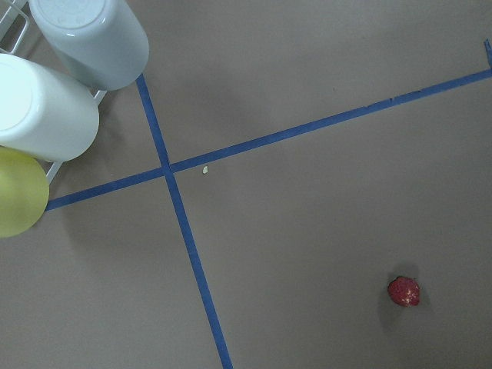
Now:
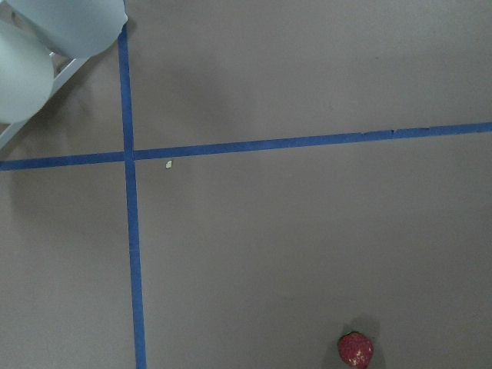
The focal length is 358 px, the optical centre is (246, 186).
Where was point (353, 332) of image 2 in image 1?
[398, 277]
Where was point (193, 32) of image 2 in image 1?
[198, 47]
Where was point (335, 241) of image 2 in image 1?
[364, 204]
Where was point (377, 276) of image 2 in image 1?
[406, 226]
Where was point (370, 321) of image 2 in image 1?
[408, 265]
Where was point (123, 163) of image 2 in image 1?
[163, 178]
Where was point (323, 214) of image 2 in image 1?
[349, 184]
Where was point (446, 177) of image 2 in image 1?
[444, 129]
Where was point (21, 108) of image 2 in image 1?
[81, 146]
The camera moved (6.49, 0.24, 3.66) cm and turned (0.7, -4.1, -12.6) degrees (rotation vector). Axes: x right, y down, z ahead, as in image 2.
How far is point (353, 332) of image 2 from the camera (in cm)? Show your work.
In image 1: (398, 277)
Lens distortion: small
With the camera's turn undone = (398, 277) rotated by (-0.7, 4.1, 12.6) degrees = (404, 320)
Shift in x = 404 - 353 = 51 px
Pixels from centre = 404 - 246 = 158 px
Depth = (focal length * move right - pixels from centre * move ahead) / shift = (358 * 6.49 - 158 * 3.66) / 51 = (2323.42 - 578.28) / 51 = 1745.14 / 51 = 34.2 cm
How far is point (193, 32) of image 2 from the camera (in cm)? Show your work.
In image 1: (198, 47)
Lens distortion: small
With the camera's turn undone = (198, 47) rotated by (-0.7, 4.1, 12.6) degrees = (254, 48)
Shift in x = 254 - 193 = 61 px
Pixels from centre = 254 - 246 = 8 px
Depth = (focal length * move right - pixels from centre * move ahead) / shift = (358 * 6.49 - 8 * 3.66) / 61 = (2323.42 - 29.28) / 61 = 2294.14 / 61 = 37.6 cm
